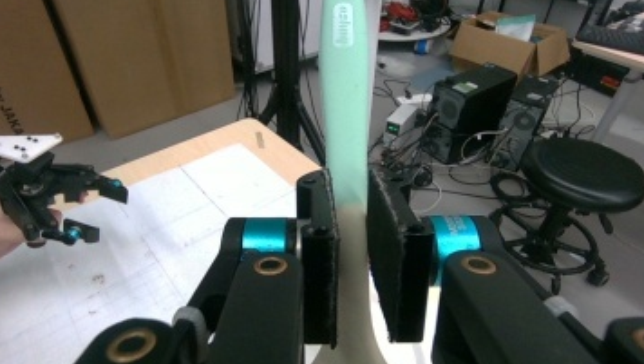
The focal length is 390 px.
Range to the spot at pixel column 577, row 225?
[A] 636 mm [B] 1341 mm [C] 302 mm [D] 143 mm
[B]

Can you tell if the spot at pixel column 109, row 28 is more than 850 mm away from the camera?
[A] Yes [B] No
[A]

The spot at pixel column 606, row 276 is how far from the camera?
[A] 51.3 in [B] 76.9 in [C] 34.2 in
[A]

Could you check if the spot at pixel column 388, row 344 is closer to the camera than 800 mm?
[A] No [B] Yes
[B]

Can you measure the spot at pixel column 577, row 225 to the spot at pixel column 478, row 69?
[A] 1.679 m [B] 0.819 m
[B]

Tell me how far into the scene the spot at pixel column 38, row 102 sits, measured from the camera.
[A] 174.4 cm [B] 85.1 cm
[A]

